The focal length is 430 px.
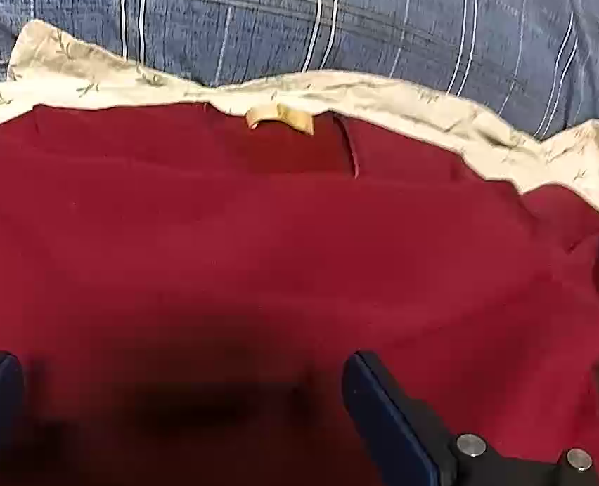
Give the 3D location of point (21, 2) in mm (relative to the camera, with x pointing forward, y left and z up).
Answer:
(219, 179, 170)

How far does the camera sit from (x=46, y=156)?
0.162m

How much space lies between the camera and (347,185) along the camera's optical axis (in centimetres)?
22.3

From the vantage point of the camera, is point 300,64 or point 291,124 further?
point 300,64

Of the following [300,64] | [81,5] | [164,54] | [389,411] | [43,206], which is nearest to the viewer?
[389,411]

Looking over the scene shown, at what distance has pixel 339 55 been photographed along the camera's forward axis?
0.330 m

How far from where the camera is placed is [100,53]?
0.252 meters

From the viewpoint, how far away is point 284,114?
0.279 metres

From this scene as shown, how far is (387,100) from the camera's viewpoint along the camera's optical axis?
1.159 ft

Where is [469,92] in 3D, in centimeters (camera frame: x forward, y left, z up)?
(39.1, -17.6, 14.3)

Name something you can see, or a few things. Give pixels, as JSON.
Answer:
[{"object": "dark red shirt", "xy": [203, 253]}]

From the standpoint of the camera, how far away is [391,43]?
339 mm

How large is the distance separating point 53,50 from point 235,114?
13.3cm

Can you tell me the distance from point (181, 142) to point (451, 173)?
0.660ft

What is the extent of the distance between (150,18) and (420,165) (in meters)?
0.219

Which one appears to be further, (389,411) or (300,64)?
(300,64)

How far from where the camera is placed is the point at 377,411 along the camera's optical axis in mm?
99
